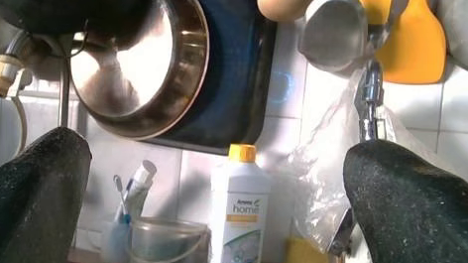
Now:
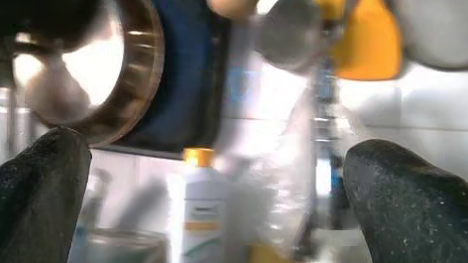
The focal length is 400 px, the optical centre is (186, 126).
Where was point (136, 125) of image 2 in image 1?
[180, 120]
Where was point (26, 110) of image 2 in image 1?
[78, 104]
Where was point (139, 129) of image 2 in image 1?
[184, 124]
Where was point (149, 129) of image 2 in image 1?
[194, 125]
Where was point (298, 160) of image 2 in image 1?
[338, 159]
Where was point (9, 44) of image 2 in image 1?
[67, 41]
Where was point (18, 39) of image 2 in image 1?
[76, 37]
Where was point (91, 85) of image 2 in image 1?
[140, 82]
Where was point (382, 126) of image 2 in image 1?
[422, 129]
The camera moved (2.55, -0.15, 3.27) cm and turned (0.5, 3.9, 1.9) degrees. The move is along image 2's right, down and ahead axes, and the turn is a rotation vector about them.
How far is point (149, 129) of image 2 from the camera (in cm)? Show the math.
In image 1: (194, 125)
Lens distortion: small
Without the rotation = (194, 125) rotated by (-0.5, -3.9, -1.9) degrees = (167, 129)
Shift in x = 167 - 149 = 18 px
Pixels from centre = 167 - 186 = -19 px
Depth = (focal length * move right - pixels from centre * move ahead) / shift = (400 * 2.55 - (-19) * 3.27) / 18 = (1020 - (-62.13)) / 18 = 1082.13 / 18 = 60.1 cm
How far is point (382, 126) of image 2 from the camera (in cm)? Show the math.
In image 1: (422, 129)
Lens distortion: small
Without the rotation = (422, 129) rotated by (-0.5, -3.9, -1.9) degrees = (387, 125)
Shift in x = 387 - 382 = 5 px, too small to triangulate
Estimated depth ≈ 57.9 cm
